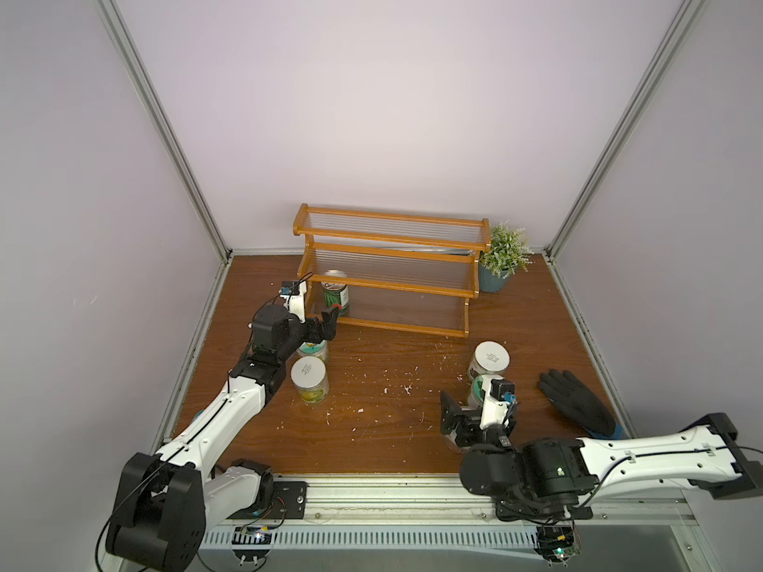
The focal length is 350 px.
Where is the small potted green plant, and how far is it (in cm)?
(509, 254), 98.1 cm
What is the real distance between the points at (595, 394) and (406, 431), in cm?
49.5
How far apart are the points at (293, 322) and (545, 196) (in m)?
0.868
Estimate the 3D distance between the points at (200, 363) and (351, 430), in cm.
47.4
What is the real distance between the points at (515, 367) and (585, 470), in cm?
49.1
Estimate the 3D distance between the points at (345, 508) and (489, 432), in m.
0.376
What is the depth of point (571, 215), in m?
1.117
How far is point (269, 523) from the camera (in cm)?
73.1
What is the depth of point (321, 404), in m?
0.890
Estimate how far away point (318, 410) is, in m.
0.880
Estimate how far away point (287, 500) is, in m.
0.748
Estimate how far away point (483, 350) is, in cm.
87.8
